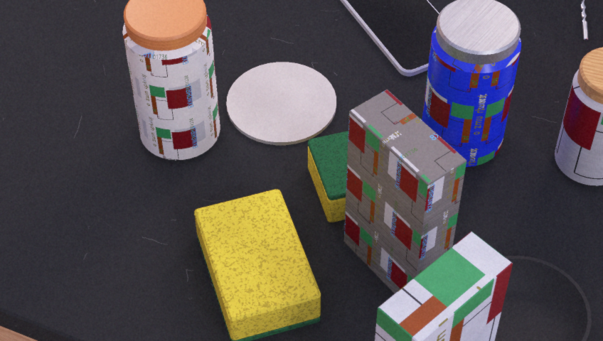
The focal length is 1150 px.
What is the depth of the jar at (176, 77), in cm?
96.1
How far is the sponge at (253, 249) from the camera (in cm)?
96.9
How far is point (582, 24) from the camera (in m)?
1.14
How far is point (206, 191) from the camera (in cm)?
100.7
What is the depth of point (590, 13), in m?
1.15
